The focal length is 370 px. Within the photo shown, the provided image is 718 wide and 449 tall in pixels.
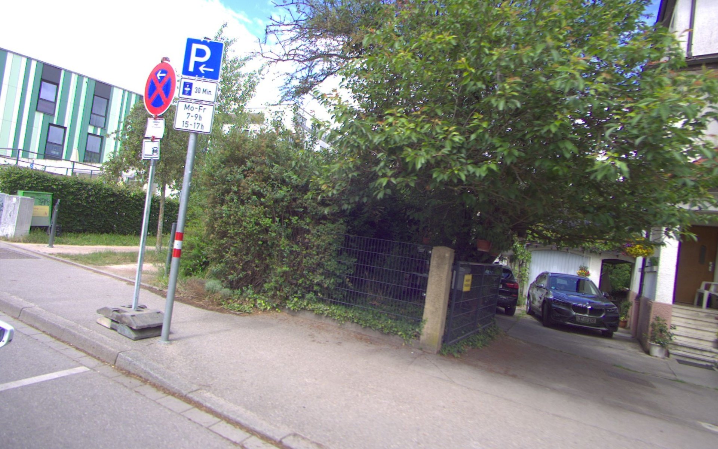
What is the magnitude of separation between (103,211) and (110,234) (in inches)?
31.3

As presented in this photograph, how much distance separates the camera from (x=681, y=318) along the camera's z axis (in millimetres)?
8944

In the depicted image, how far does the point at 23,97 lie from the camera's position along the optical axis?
29.2 m

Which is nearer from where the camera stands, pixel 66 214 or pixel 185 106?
pixel 185 106

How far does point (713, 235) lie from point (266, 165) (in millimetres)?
12036

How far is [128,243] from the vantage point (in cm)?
1229

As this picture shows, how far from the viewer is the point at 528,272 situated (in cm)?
1622

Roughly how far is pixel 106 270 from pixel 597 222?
869cm

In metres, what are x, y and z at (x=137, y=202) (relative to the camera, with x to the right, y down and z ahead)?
(-8.44, -1.18, 13.94)

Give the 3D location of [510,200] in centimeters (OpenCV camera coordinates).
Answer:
(166, -36, 410)

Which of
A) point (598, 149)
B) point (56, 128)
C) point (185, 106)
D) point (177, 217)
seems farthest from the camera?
point (56, 128)

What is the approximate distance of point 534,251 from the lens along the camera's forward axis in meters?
16.2

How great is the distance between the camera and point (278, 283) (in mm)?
6058

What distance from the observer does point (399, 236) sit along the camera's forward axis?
370 inches

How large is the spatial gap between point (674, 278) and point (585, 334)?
261cm

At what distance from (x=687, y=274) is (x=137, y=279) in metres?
13.9

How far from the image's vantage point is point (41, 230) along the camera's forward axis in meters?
10.8

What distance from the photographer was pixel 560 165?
11.6ft

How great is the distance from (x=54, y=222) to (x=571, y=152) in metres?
14.1

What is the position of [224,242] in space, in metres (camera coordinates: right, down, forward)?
(-2.27, 0.13, 6.17)

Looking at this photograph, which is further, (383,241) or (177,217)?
(177,217)

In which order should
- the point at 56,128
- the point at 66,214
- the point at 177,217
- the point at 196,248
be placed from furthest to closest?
the point at 56,128, the point at 177,217, the point at 66,214, the point at 196,248
